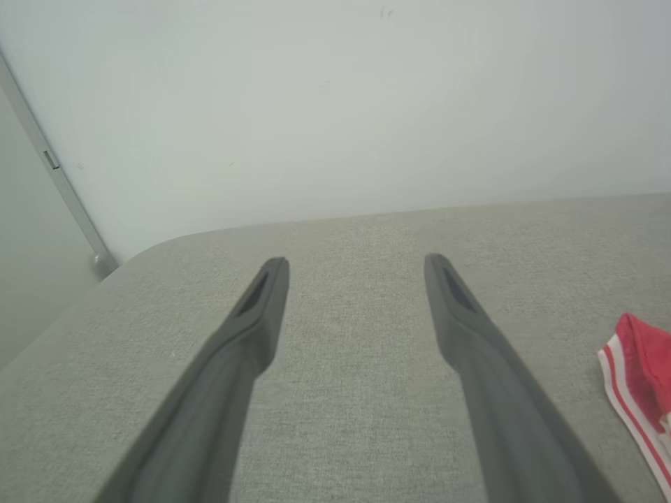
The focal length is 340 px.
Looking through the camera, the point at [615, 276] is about 26.5 cm away.
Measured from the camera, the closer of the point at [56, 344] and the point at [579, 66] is the point at [56, 344].
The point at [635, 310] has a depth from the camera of 23.2 cm.
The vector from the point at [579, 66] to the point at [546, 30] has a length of 8.1 cm.
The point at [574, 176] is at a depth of 57.1 cm.
